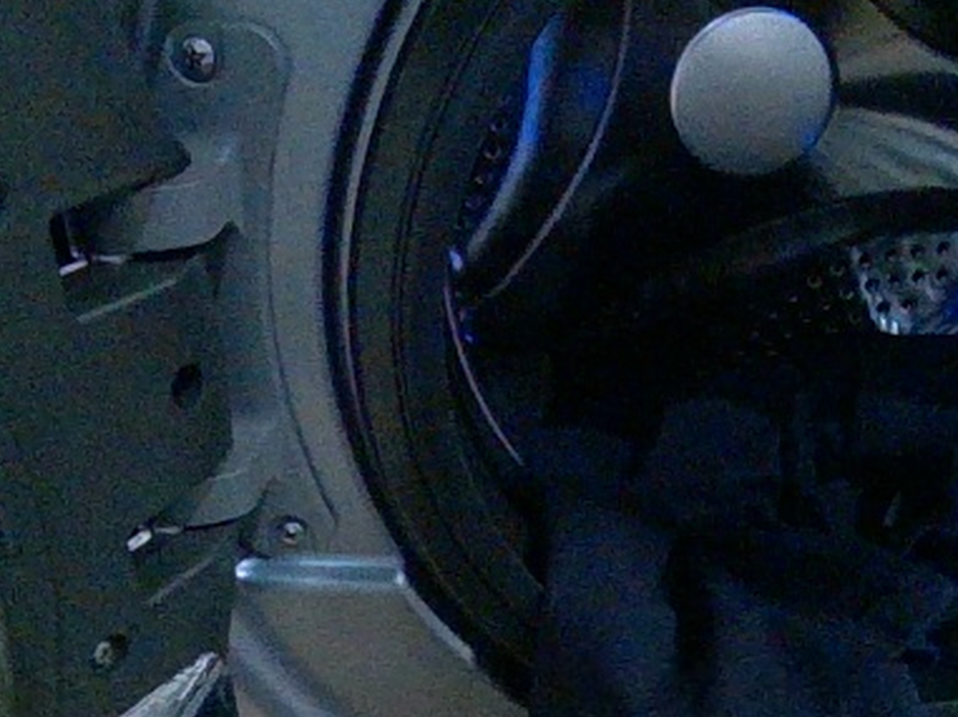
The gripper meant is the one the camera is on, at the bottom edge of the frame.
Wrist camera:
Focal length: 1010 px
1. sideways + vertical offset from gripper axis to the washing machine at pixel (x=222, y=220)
The move is 0.093 meters left and 0.001 meters up.
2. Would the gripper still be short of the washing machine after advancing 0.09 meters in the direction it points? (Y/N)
Y
